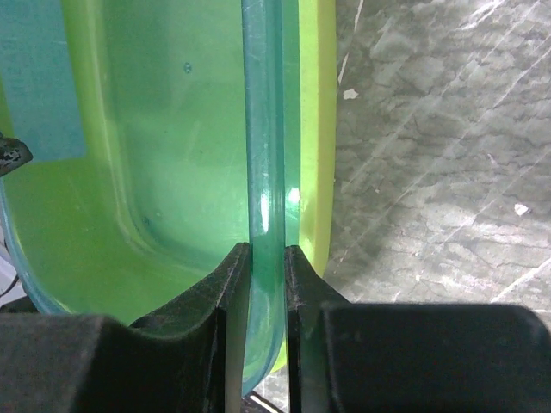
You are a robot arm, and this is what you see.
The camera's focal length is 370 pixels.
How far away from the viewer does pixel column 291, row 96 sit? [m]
Roughly 0.148 meters
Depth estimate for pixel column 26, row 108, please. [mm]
Roughly 279 millimeters
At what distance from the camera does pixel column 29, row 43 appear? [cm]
Roughly 27.7 centimeters
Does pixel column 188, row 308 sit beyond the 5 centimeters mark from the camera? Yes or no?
Yes
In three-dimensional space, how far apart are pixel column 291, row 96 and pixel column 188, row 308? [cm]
Roughly 9.6 centimeters
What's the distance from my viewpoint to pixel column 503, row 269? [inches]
Roughly 7.9 inches
